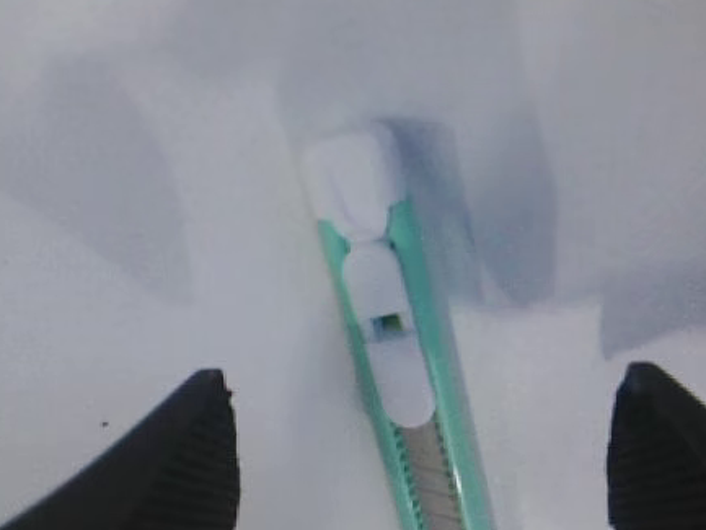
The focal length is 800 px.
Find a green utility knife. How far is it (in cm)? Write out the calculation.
Pixel: (398, 330)
Endpoints: (365, 405), (457, 380)
Apparent size = sqrt((457 - 365)^2 + (405 - 380)^2) = 95 px
True size: about 1.6 cm
Depth = focal length * true size / apparent size = 800 * 1.6 / 95 = 13.5 cm
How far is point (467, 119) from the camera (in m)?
0.130
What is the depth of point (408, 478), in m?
0.140
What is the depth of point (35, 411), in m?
0.148
